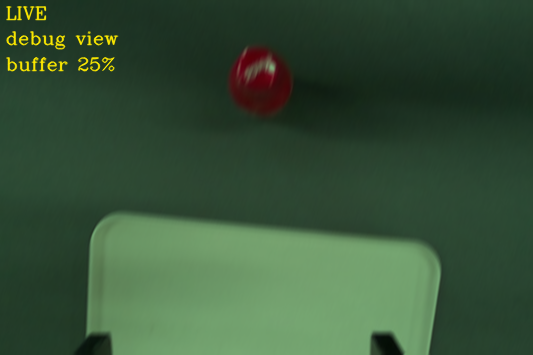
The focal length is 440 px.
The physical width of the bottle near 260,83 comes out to 5.4 cm.
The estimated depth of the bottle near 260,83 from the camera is 32.8 cm.
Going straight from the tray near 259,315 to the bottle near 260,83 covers 26.9 cm.
